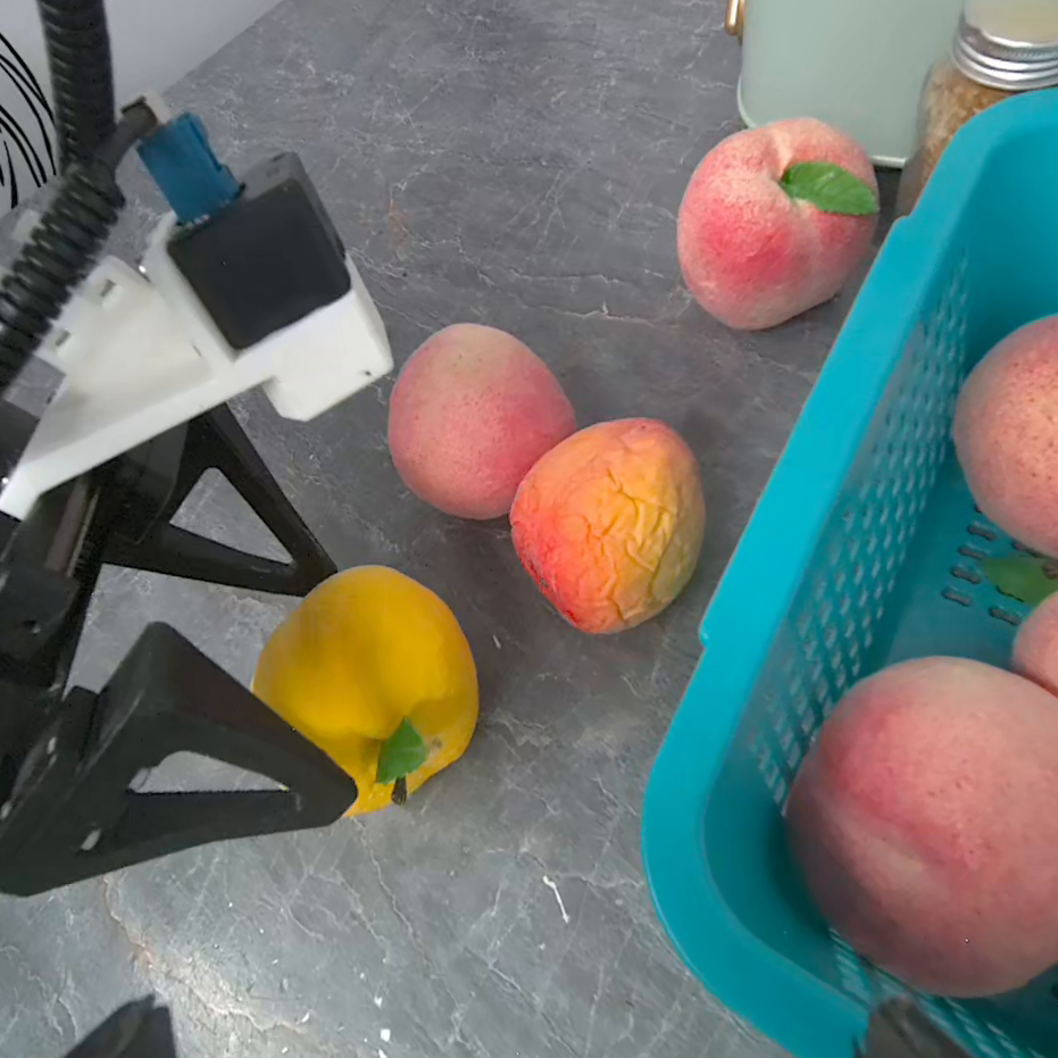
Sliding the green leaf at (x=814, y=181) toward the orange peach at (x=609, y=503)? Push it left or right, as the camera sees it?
Left
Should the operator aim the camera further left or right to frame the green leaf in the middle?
Right
